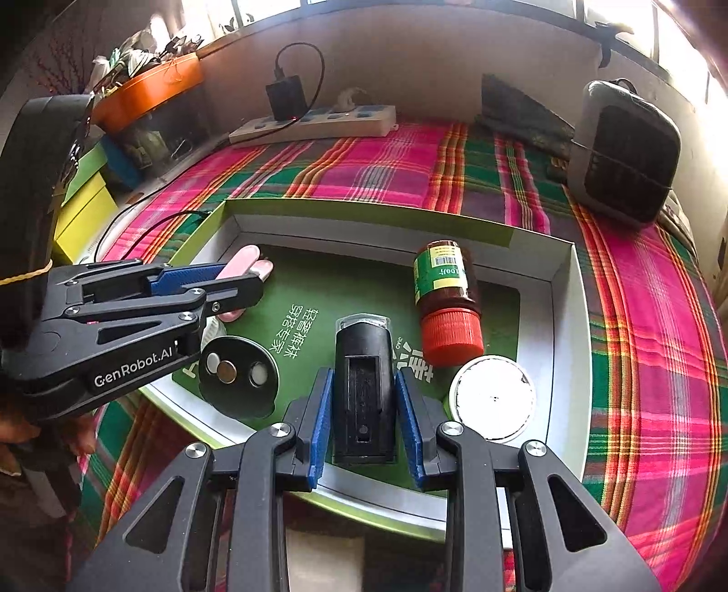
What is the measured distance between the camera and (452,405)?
0.090 metres

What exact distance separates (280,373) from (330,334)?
3.4 cm

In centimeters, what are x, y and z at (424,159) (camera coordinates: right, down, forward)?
(6.4, -15.1, 25.7)

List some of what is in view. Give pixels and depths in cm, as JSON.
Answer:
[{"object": "white disc", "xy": [494, 399], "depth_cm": 8.8}, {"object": "black disc", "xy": [239, 376], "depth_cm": 11.9}, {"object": "shallow box", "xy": [564, 292], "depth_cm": 12.4}, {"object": "brown bottle", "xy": [448, 301], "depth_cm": 11.5}]

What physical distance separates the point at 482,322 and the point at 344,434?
0.301 ft

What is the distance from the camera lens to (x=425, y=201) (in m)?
0.210

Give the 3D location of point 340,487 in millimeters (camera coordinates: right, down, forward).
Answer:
(-9, 79, 104)

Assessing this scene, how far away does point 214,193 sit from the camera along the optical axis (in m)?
0.275

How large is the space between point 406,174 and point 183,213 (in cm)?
22.8

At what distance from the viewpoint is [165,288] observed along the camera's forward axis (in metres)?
0.133

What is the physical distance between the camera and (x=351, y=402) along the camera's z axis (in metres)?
0.104

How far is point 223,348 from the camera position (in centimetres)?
12.2

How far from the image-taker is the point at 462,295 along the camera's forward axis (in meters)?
0.115

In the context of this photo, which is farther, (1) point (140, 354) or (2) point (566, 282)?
(2) point (566, 282)

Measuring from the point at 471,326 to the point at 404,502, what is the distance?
81 mm

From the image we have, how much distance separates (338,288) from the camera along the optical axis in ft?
0.541

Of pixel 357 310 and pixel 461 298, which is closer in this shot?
pixel 461 298
